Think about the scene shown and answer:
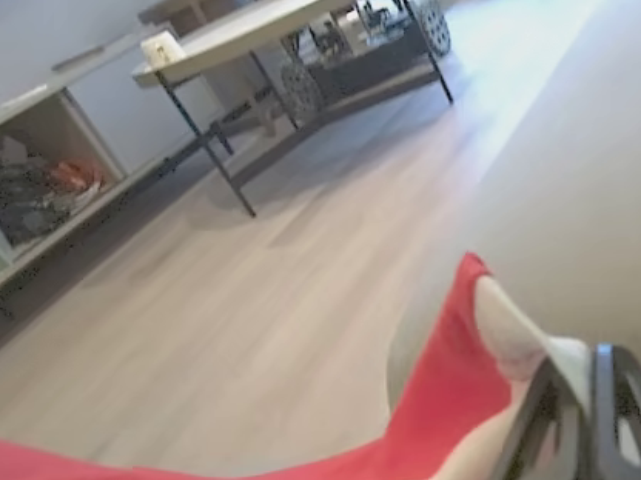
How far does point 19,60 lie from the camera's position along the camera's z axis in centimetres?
305.8

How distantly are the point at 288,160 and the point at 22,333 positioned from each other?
3.096ft

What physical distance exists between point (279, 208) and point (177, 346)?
2.089 feet

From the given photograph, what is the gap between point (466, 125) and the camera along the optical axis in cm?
224.2

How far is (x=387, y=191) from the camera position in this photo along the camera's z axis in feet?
6.854

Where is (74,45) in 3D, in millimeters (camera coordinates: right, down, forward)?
(-839, -694, 3231)

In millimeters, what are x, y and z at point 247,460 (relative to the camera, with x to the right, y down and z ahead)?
(-117, 365, 1332)

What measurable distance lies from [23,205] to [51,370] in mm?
773

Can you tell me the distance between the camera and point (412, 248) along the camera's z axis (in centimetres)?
171.7

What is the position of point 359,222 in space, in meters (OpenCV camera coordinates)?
(0.099, -0.044, 1.991)

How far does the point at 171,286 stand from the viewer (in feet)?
7.357

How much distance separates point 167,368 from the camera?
5.956 ft

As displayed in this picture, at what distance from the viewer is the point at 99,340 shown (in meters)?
2.171

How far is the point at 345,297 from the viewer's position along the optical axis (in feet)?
5.486

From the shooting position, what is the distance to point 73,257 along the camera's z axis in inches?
117.93

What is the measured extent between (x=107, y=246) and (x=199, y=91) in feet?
2.278
